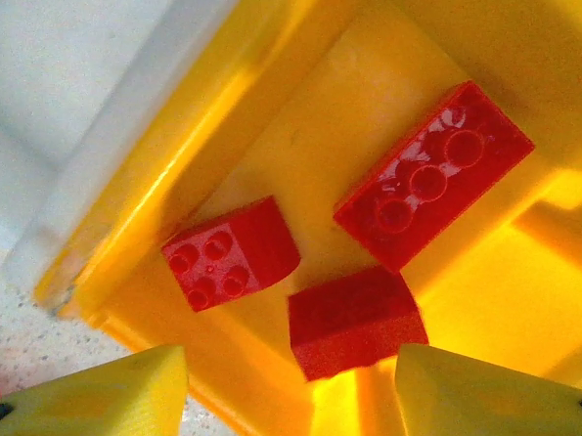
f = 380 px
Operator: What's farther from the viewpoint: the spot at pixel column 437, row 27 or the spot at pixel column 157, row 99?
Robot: spot at pixel column 437, row 27
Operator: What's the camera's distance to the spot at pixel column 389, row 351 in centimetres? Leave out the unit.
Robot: 13.8
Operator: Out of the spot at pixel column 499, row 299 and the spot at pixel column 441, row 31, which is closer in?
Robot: spot at pixel column 441, row 31
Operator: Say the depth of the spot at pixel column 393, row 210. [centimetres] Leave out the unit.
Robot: 13.7
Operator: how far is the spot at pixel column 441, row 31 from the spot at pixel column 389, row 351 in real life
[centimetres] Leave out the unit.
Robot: 11.6
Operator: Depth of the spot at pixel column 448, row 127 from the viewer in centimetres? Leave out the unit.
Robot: 12.9
